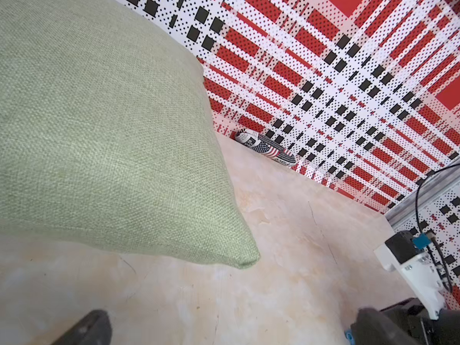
My fingers need to get to the green pillow at [36, 118]. Left or right, up or down, forward or back, by how much each in mm?
=> left: 124 millimeters / up: 44 millimeters / forward: 101 millimeters
